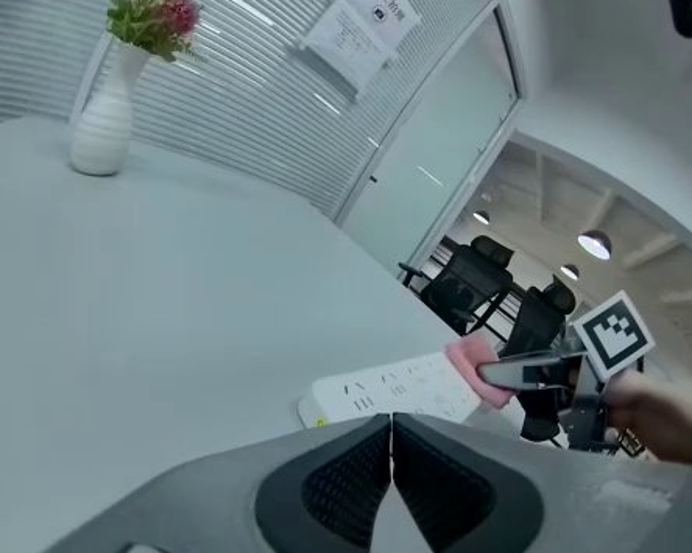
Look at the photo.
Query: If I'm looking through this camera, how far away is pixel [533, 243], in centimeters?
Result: 347
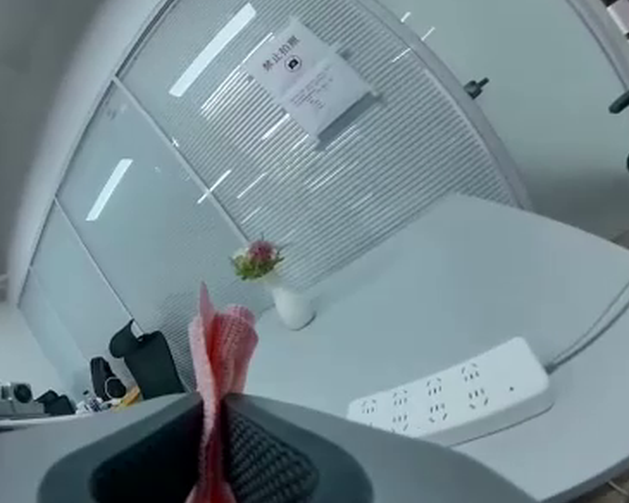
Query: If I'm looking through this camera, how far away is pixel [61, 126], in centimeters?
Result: 127
